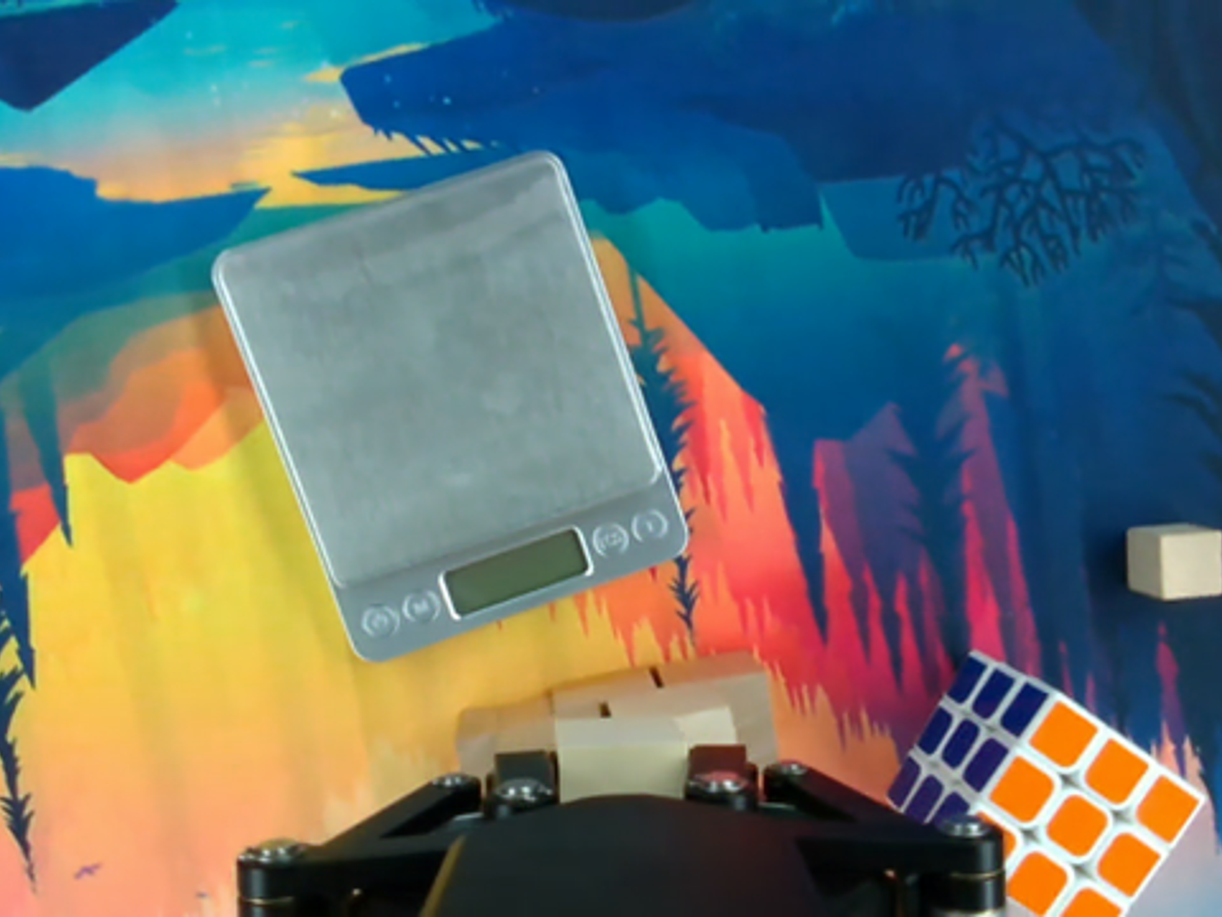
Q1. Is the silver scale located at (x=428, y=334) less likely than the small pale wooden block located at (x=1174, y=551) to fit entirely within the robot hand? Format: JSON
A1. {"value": "yes"}

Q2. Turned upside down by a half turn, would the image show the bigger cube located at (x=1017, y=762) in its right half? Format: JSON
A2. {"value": "no"}

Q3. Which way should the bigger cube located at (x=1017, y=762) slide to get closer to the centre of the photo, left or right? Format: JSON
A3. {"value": "left"}

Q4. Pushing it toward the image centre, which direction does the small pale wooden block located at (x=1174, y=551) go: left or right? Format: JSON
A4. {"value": "left"}

